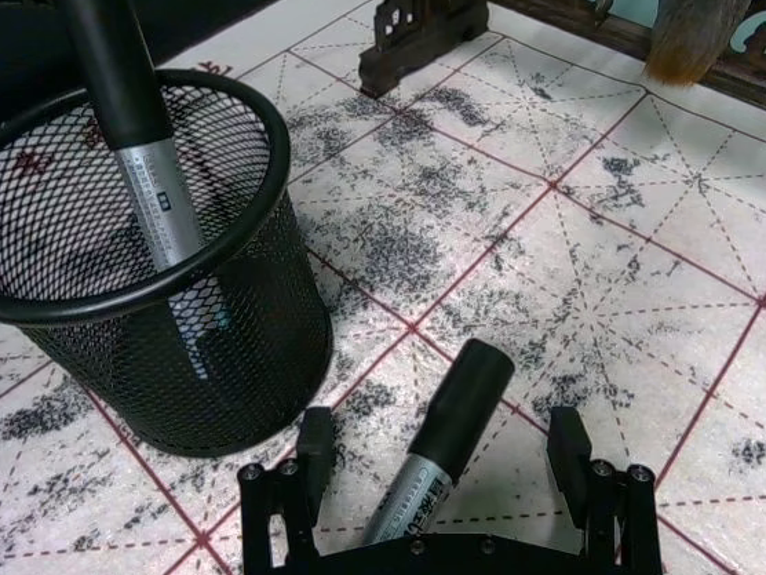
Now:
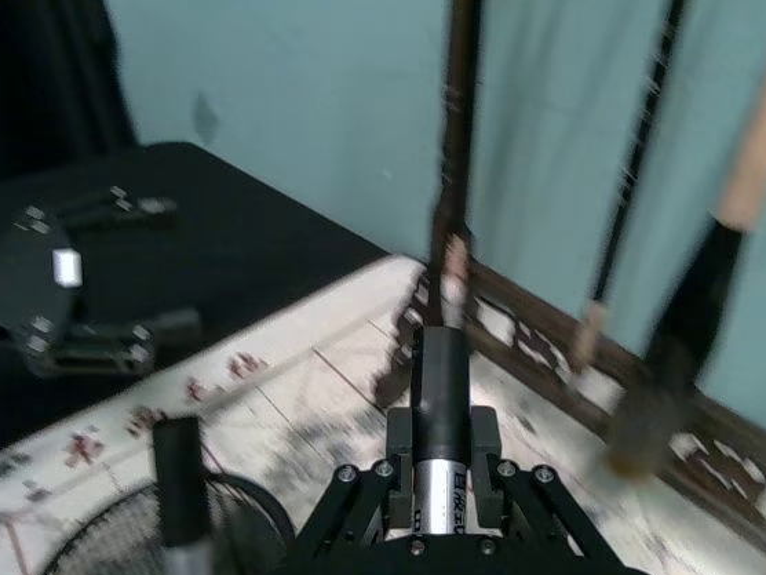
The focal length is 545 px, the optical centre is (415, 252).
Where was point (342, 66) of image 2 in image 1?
out of view
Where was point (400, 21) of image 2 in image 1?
out of view
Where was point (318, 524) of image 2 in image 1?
on the gripper
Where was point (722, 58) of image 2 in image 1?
out of view
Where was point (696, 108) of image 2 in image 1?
out of view
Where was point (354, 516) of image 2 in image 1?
on the gripper
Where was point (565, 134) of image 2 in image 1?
out of view
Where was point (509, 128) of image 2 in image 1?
out of view
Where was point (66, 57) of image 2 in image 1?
out of view
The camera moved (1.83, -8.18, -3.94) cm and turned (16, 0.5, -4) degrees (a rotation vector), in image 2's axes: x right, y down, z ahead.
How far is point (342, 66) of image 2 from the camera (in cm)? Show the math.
In image 1: out of view, so can't triangulate
Estimated depth ≈ 64.7 cm
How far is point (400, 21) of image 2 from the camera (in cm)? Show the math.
In image 1: out of view, so can't triangulate
Estimated depth ≈ 56.5 cm
